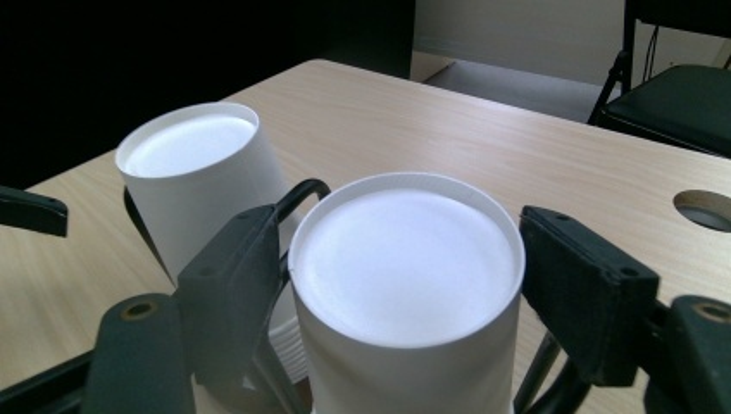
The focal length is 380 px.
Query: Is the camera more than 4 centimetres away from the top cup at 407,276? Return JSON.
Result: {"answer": true}
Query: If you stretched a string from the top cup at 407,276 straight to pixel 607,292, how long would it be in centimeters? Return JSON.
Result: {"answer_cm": 3.8}
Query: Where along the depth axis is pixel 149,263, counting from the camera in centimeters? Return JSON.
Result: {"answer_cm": 30.7}
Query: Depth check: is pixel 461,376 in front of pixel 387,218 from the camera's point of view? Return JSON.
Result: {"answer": true}
